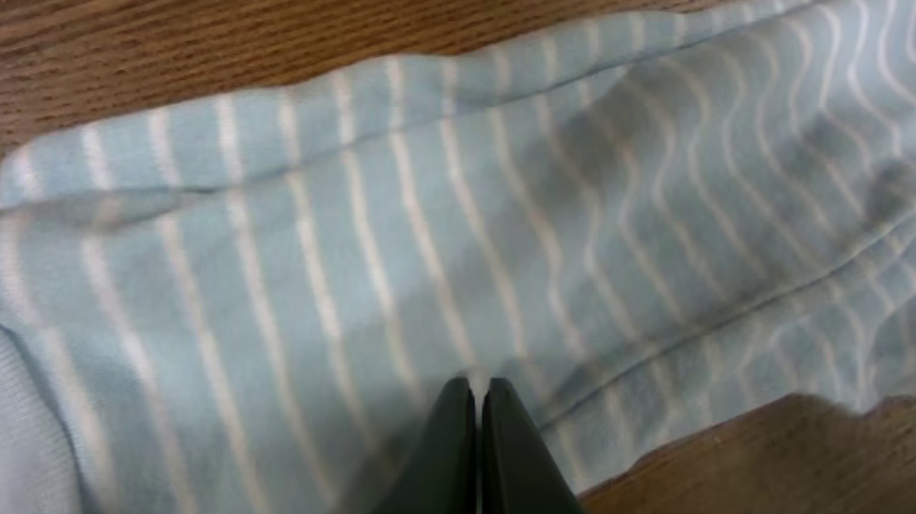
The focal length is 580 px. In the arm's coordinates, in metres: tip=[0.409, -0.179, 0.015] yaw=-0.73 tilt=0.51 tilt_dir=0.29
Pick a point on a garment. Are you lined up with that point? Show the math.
Garment: pixel (681, 216)
Going straight down, the gripper lands at: (445, 361)
Error right in the image ≈ 0.055 m
Error up in the image ≈ 0.030 m
Image right, in the arm's axes = (cos(yaw), sin(yaw)) = (cos(-0.73), sin(-0.73)) = (0.745, -0.667)
Image up, in the arm's axes = (-sin(yaw), cos(yaw)) = (0.667, 0.745)
Move = error right * image right + error up * image up = 0.055 * (0.745, -0.667) + 0.030 * (0.667, 0.745) = (0.061, -0.014) m
Target = tip + move = (0.409, -0.179) + (0.061, -0.014) = (0.470, -0.193) m
Length of the move = sqrt(0.061^2 + (-0.014)^2) = 0.063 m
Lined up (within 0.02 m)? 0.063 >= 0.02, so no
